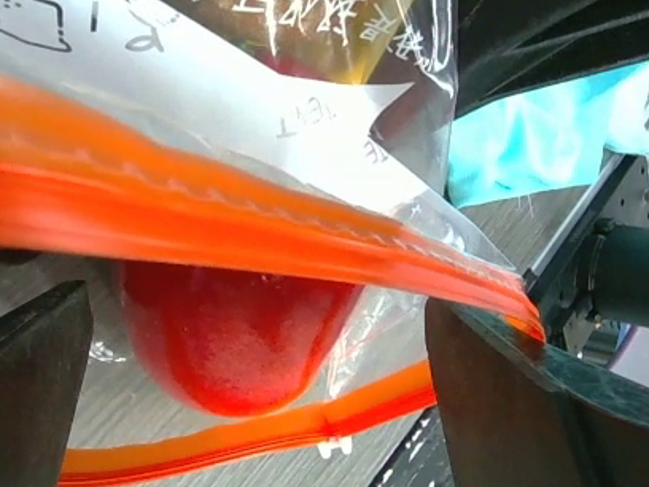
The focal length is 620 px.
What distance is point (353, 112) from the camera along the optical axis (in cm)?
10.3

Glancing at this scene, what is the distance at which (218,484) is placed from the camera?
0.745 ft

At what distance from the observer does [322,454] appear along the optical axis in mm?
267

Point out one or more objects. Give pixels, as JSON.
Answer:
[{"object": "red fake fruit", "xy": [234, 335]}]

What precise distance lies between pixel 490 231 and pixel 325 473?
0.156 m

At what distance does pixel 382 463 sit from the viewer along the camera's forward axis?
29.9 centimetres

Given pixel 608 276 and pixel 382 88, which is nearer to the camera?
pixel 382 88

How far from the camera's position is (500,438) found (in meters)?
0.107

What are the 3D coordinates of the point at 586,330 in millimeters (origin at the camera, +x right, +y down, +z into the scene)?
(171, 57, 428)

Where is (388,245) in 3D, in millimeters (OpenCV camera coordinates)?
(10, 0, 95)

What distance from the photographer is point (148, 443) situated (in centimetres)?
20.2

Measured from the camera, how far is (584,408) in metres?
0.081

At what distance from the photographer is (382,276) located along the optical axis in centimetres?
9.6

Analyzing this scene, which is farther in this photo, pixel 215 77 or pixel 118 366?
pixel 118 366

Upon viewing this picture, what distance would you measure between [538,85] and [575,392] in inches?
3.01

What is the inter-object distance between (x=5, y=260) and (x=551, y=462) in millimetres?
140

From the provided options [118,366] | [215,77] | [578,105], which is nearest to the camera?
[215,77]
